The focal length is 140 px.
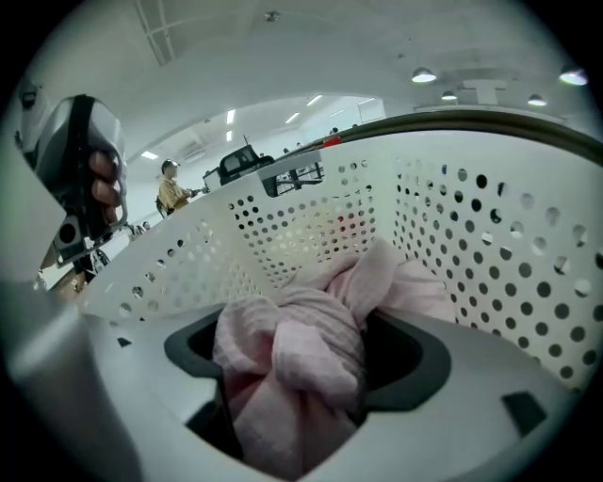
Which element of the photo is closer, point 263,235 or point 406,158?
point 406,158

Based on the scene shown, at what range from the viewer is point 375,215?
0.598 feet

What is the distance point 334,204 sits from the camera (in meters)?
0.17

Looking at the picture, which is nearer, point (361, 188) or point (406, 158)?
point (406, 158)

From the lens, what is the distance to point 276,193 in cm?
107.1

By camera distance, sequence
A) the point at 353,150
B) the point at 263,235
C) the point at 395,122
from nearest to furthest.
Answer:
the point at 353,150 < the point at 263,235 < the point at 395,122

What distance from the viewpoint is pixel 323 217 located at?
182mm

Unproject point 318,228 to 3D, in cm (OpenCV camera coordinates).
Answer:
(2.1, -1.1, 18.7)

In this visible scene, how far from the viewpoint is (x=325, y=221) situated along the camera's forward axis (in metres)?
0.18

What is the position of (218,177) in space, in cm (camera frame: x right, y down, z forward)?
(-111.7, -77.6, 161.4)

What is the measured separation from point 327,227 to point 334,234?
0.02 meters

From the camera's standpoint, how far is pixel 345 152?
0.15 m

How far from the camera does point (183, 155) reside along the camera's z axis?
4396 millimetres

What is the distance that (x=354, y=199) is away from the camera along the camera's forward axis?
0.17 metres

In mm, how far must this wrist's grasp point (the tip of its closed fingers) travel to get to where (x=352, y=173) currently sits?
156

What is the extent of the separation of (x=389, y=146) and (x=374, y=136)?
0.36 m

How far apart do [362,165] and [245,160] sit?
1.07 meters

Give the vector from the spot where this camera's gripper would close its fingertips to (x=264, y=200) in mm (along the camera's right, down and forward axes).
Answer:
(-41, -98, 62)

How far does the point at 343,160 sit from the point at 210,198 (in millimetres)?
171

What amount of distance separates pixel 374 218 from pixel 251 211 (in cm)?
16.7

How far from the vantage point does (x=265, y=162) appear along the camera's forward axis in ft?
3.18

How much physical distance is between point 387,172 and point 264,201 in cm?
16.0

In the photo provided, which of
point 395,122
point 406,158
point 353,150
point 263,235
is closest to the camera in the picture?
point 406,158

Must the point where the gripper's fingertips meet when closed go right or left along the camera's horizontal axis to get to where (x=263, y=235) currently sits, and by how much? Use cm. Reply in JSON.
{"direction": "left", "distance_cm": 4.7}

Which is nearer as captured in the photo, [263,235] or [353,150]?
[353,150]

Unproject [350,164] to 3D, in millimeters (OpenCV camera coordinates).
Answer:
(57, -87, 155)
